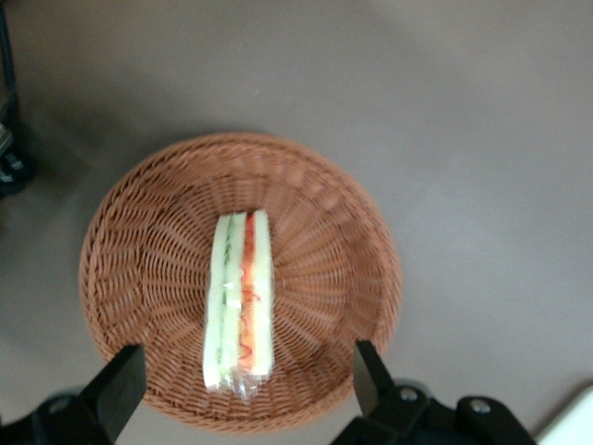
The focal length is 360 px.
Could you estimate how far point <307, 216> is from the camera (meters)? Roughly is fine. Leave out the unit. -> 0.36
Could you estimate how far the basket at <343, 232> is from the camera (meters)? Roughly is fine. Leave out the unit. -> 0.36
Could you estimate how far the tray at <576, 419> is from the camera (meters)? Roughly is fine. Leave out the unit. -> 0.42
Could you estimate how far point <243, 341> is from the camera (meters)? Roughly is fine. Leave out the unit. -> 0.27
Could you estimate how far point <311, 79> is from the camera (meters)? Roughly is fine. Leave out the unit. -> 0.34
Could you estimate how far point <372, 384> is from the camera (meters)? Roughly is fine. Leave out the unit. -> 0.11
